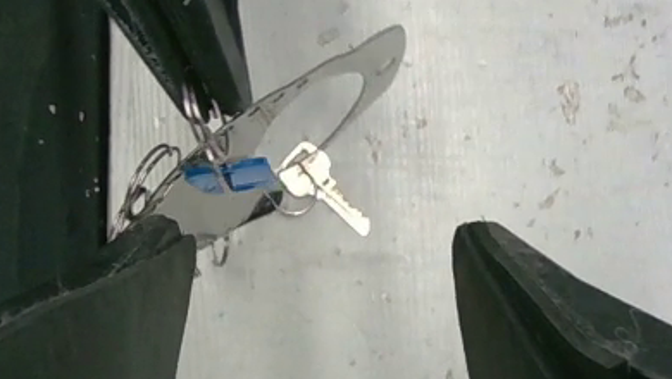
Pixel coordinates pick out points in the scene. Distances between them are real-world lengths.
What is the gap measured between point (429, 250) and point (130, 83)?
0.167 m

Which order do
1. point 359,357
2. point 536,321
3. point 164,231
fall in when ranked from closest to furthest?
point 536,321 → point 164,231 → point 359,357

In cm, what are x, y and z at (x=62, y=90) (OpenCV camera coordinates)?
(-13.4, -4.9, 36.3)

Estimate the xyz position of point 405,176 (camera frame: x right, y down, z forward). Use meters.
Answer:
(0.034, -0.007, 0.363)

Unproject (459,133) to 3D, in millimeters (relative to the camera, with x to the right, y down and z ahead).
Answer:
(60, -28, 365)

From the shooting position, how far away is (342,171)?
0.363 m

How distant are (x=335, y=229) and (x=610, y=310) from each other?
266 mm

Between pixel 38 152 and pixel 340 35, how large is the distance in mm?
157

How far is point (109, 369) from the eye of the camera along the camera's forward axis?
3.96 inches

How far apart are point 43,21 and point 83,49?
2.5cm

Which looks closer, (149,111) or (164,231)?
(164,231)

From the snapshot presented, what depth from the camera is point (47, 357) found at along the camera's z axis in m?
0.082

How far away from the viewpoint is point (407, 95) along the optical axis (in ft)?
1.205

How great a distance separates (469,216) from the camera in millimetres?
361

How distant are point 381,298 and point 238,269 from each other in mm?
69

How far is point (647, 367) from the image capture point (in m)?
0.074

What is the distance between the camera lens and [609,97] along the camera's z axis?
14.52 inches

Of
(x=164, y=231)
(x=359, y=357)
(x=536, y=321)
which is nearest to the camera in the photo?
(x=536, y=321)

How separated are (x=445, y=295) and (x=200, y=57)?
0.726ft

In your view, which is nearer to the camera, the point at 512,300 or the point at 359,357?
the point at 512,300

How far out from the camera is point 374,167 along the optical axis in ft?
1.191

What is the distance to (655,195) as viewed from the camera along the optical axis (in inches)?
14.34

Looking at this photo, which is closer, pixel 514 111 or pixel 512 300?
pixel 512 300
